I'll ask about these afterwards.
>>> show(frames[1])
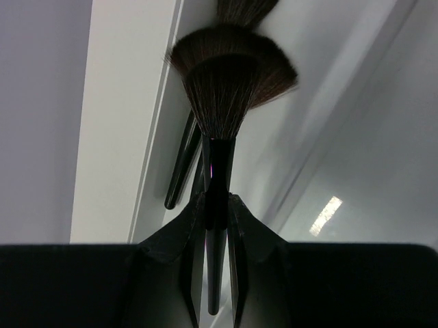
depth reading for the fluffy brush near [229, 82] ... 121 mm
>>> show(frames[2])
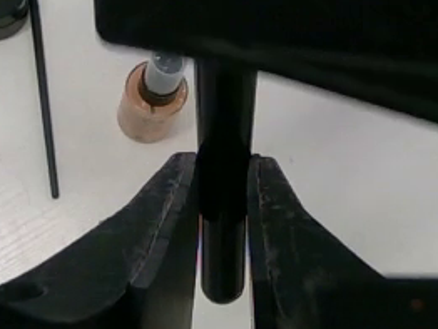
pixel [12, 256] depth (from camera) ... 383 mm
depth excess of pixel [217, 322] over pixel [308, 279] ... 320 mm
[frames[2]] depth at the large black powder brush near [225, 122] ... 133 mm
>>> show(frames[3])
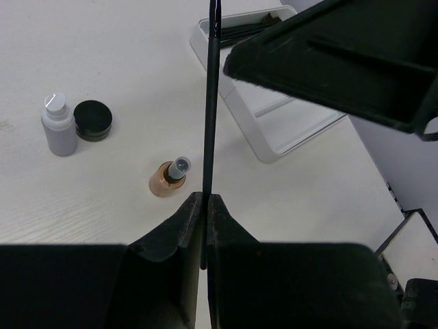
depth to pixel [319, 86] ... 112 mm
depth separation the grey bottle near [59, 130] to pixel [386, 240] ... 276 mm
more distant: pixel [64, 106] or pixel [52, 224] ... pixel [52, 224]
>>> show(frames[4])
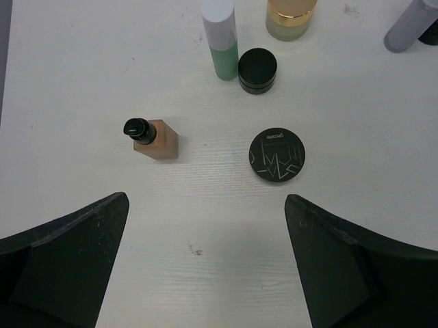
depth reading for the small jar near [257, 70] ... 304 mm
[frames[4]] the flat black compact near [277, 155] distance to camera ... 293 mm
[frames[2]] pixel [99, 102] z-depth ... 418 mm
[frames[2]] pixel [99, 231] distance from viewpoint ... 100 mm
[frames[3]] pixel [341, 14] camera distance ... 104 mm
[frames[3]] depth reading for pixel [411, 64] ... 104 mm
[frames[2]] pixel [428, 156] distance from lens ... 466 mm
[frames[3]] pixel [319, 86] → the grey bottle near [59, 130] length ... 257 mm
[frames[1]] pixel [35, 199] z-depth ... 406 mm
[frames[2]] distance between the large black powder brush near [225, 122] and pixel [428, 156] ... 366 mm
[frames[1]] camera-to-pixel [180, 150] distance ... 215 mm
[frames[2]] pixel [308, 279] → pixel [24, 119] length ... 350 mm
